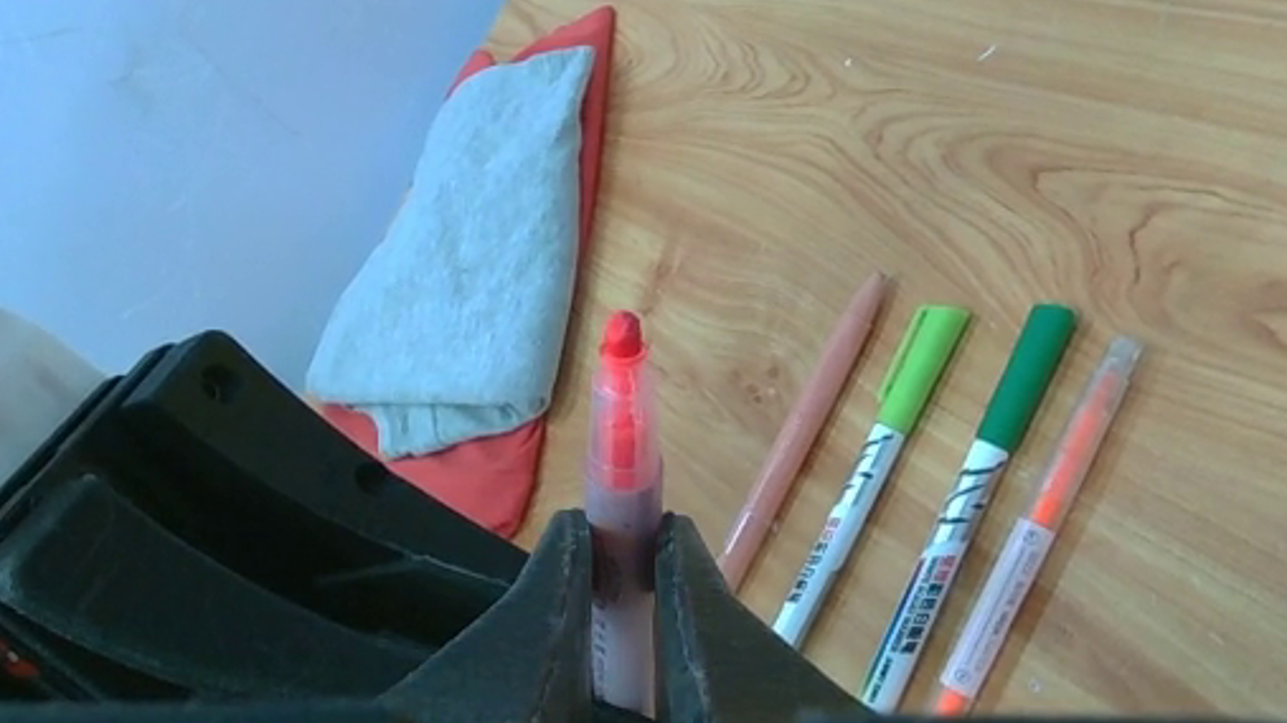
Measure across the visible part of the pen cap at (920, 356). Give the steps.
True size ≈ 4.0 cm
Endpoints: (886, 422), (948, 305)
Size in the image = √((948 − 886)² + (422 − 305)²) = 132 px
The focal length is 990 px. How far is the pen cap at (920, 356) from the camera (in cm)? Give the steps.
Distance = focal length × true size / size in the image = 990 × 4.0 / 132 = 30.0 cm
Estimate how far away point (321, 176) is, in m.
0.711
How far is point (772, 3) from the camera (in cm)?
43.3
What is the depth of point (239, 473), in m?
0.170
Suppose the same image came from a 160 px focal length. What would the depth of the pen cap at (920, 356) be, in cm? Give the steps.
Distance = focal length × true size / size in the image = 160 × 4.0 / 132 = 4.8 cm
